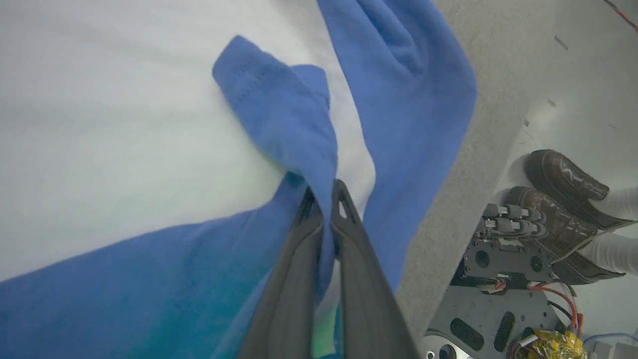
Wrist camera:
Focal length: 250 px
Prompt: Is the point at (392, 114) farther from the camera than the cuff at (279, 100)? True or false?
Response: True.

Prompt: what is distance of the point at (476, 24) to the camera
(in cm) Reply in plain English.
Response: From where the picture was taken, the point at (476, 24) is about 19.6 cm away.

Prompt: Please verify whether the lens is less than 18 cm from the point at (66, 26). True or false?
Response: True.

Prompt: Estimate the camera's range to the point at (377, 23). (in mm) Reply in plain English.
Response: The point at (377, 23) is at a depth of 166 mm.

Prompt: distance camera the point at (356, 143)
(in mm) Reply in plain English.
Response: The z-distance from the camera to the point at (356, 143) is 153 mm.

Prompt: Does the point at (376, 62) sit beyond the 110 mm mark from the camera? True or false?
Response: True.

